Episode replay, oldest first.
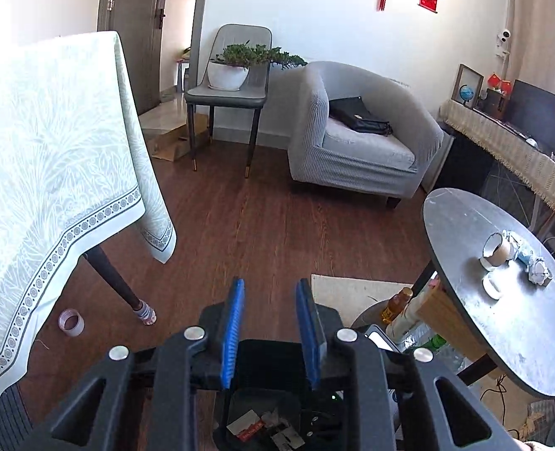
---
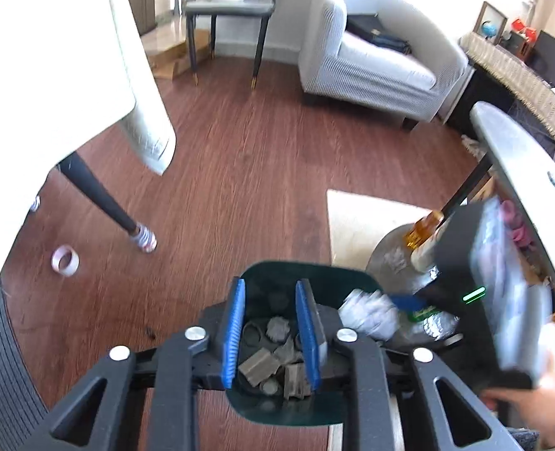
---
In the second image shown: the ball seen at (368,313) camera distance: 9 inches.
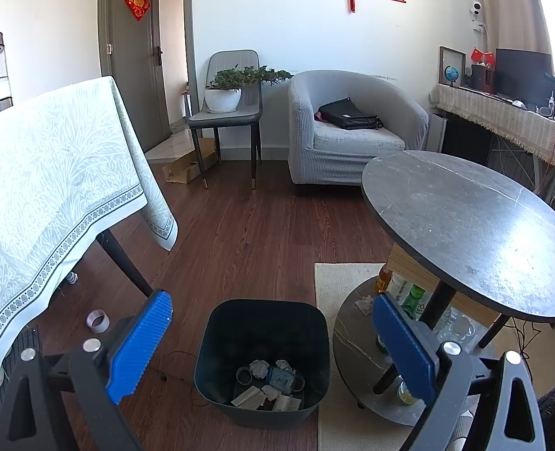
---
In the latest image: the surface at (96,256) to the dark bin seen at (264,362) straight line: 37 inches.
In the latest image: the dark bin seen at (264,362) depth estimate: 24 inches.
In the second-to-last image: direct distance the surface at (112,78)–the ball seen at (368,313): 14 inches.
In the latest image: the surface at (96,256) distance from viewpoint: 39 inches.
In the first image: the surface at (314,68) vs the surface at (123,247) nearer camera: The surface at (123,247).
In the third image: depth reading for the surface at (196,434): 18 inches.
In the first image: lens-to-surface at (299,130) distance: 43 inches.
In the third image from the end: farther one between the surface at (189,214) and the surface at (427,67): The surface at (427,67).
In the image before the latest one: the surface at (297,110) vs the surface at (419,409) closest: The surface at (419,409).
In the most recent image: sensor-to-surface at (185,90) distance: 111 inches.
